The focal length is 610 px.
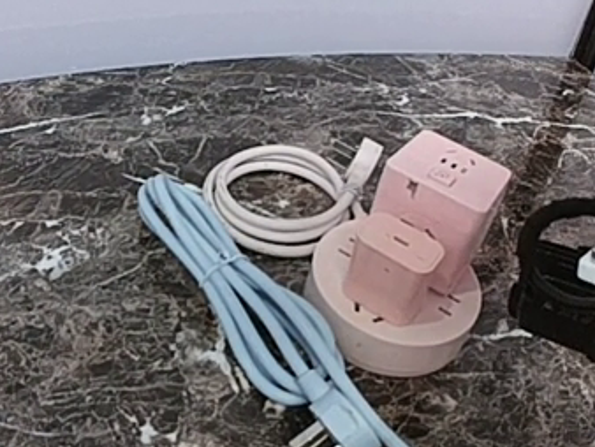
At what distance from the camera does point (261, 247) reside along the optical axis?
0.370 meters

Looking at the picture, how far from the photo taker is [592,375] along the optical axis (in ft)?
1.117

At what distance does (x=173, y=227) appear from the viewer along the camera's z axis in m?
0.333

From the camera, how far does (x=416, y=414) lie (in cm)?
30.2

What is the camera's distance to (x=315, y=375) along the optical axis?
0.285m

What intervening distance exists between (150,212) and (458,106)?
355 mm

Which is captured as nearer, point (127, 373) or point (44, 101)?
point (127, 373)

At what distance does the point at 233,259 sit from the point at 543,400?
0.196m

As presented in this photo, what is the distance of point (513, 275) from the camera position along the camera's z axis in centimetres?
40.0

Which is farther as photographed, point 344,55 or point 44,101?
point 344,55

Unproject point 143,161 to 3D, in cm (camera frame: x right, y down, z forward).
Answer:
(-11.2, -4.6, 42.9)

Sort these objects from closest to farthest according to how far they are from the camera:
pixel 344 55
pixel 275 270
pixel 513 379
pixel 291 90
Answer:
pixel 513 379 → pixel 275 270 → pixel 291 90 → pixel 344 55

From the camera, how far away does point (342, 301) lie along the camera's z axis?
12.40 inches

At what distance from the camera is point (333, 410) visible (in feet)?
0.860

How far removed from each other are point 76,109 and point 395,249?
310mm

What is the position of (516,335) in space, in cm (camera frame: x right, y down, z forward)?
(13.8, 6.8, 35.7)

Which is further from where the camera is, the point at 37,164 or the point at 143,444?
the point at 37,164

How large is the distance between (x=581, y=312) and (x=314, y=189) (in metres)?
0.284

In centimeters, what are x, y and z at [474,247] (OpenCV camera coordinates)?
(9.5, 1.2, 31.5)

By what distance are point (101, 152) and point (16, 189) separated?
72 millimetres

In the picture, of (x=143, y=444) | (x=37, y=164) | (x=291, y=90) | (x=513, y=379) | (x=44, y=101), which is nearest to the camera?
(x=143, y=444)

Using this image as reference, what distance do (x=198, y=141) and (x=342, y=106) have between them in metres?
0.148

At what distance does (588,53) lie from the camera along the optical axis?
32.21 inches
